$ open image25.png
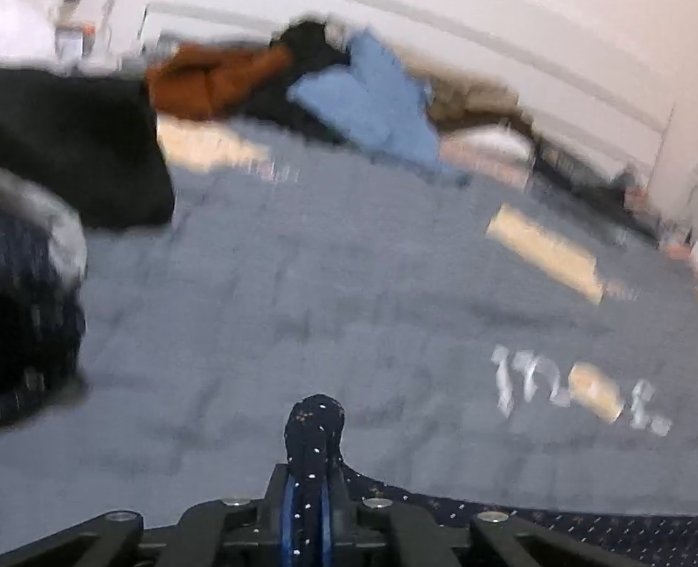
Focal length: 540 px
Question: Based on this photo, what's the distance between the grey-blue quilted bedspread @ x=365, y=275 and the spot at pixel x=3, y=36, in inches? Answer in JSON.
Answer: {"answer_in": 29.7}

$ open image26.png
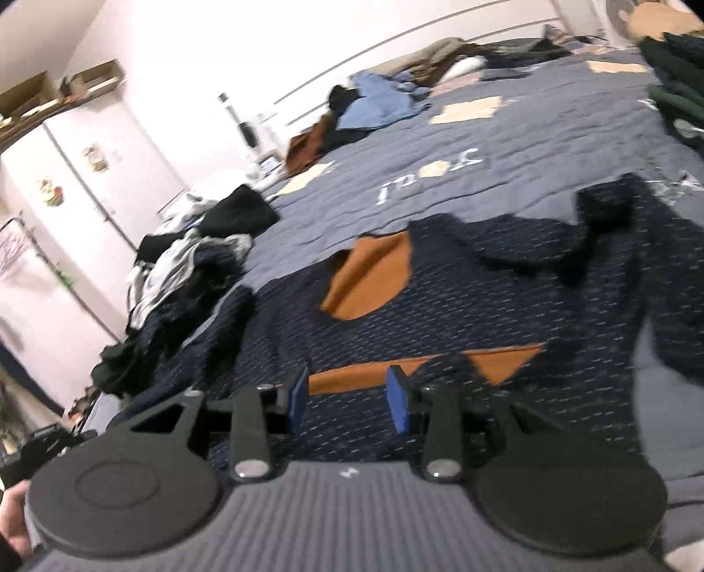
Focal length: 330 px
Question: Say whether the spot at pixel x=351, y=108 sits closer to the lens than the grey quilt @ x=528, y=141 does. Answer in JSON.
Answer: {"answer": false}

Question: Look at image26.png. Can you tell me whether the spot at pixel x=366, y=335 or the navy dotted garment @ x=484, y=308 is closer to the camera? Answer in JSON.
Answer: {"answer": "navy dotted garment @ x=484, y=308"}

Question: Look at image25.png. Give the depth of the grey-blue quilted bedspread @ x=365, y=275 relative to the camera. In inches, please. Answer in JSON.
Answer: {"answer_in": 18.7}

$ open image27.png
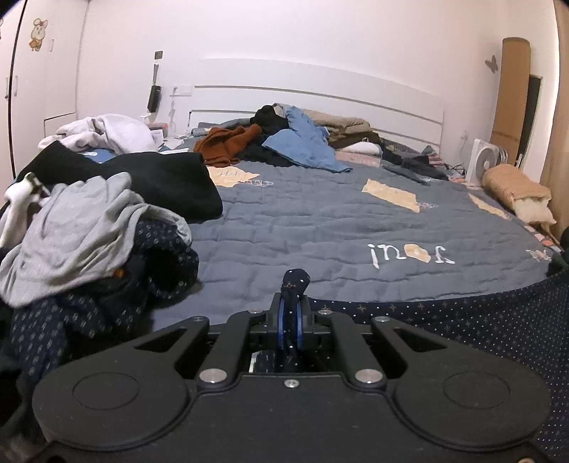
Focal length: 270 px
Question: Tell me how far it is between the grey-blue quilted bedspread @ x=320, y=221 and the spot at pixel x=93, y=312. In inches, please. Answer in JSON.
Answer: {"answer_in": 17.8}

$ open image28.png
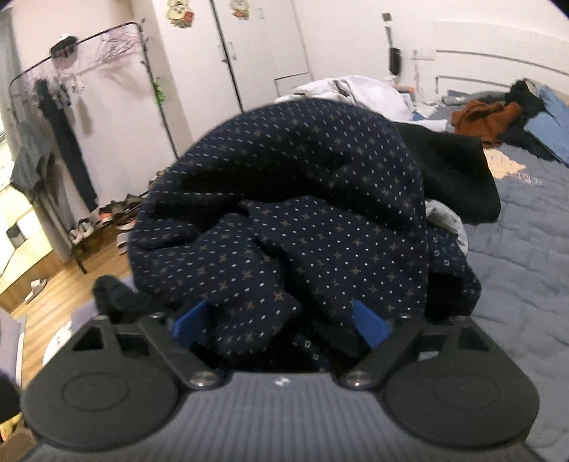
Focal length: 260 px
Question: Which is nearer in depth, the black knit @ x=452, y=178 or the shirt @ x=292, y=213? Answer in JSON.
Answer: {"answer": "shirt"}

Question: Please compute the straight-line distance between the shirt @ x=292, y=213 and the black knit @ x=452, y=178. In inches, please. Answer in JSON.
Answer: {"answer_in": 12.3}

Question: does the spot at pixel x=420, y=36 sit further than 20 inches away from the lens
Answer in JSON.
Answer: {"answer": true}

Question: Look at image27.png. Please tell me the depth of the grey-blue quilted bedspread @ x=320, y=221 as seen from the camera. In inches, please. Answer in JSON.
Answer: {"answer_in": 21.8}

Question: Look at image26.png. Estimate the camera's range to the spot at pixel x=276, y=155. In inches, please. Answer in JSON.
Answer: {"answer_in": 78.7}

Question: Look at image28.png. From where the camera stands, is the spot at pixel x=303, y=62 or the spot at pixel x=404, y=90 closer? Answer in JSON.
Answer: {"answer": "spot at pixel x=404, y=90"}

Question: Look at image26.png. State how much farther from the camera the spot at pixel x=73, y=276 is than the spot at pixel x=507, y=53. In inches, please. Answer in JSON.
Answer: {"answer_in": 20.4}

